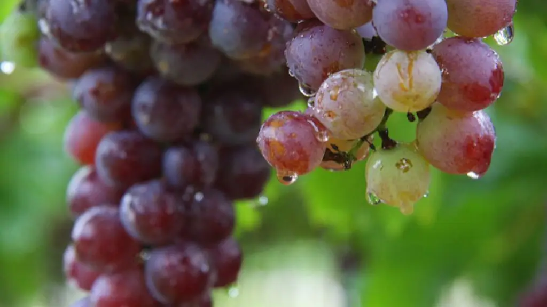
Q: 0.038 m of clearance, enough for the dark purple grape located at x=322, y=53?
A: Yes.
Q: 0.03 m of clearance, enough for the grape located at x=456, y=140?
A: Yes.
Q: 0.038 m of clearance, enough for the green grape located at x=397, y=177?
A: Yes.
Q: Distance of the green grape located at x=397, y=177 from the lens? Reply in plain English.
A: Its depth is about 0.224 m.
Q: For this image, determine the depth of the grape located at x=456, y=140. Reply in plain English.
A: Estimated at 0.224 m.
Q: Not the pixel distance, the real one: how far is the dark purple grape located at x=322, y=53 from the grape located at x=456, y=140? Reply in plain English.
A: Approximately 0.038 m.
